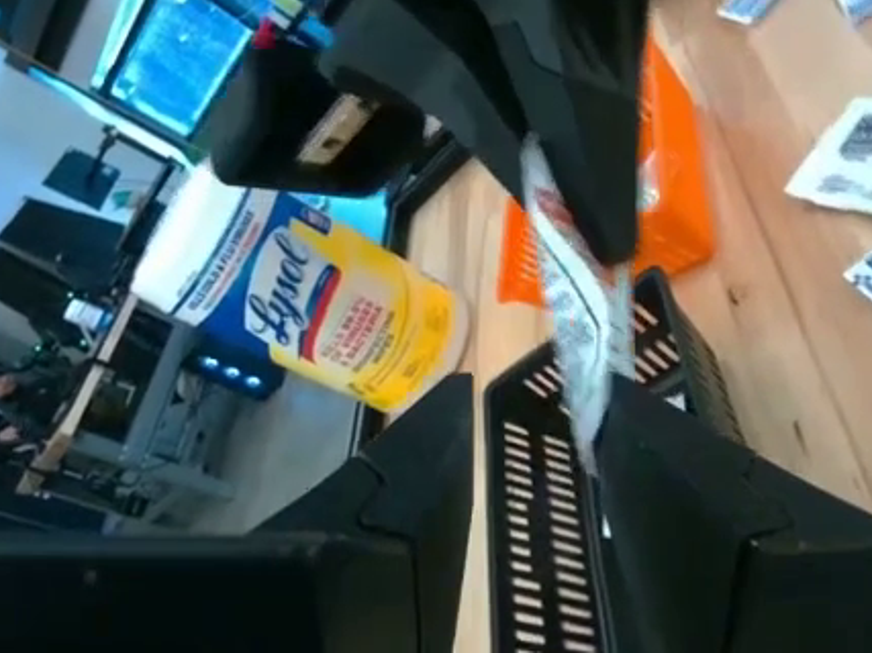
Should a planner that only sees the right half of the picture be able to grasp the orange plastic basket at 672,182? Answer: yes
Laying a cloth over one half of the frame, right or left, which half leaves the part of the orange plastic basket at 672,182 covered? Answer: right
